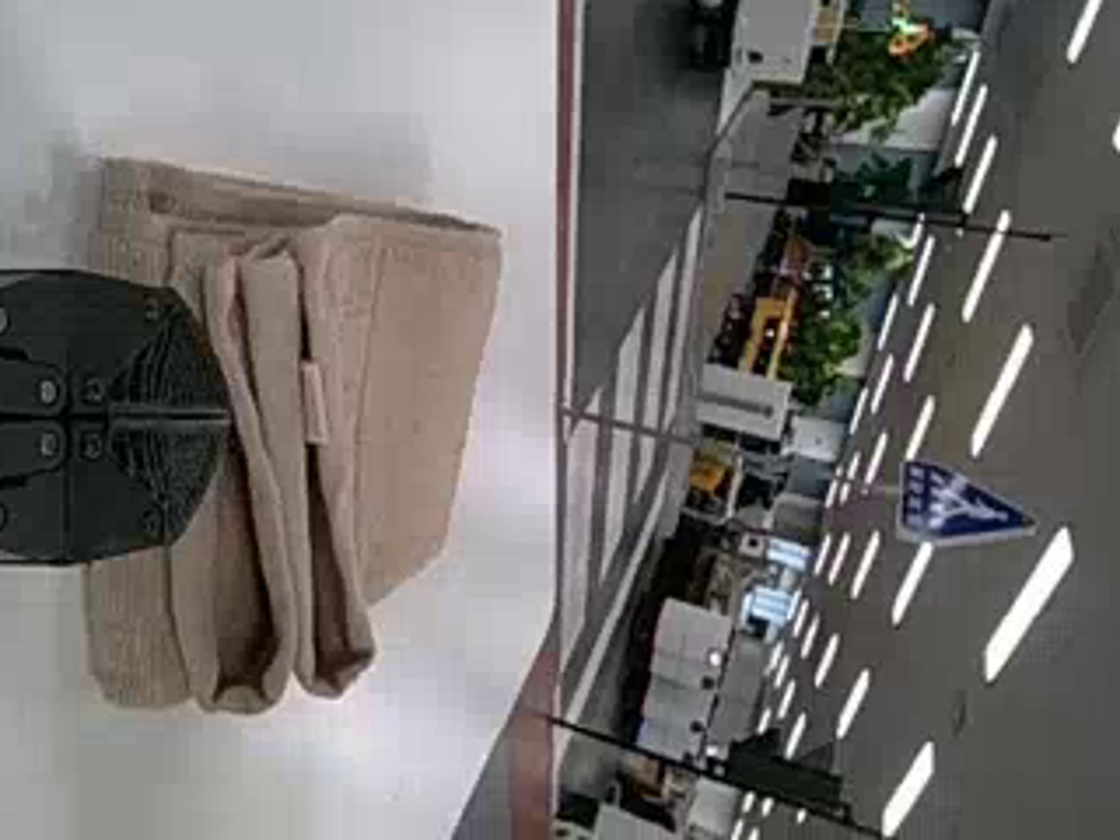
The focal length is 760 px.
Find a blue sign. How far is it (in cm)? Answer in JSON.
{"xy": [950, 512], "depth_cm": 295.0}
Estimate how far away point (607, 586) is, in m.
6.014
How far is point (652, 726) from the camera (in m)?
7.948
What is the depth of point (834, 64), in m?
7.621
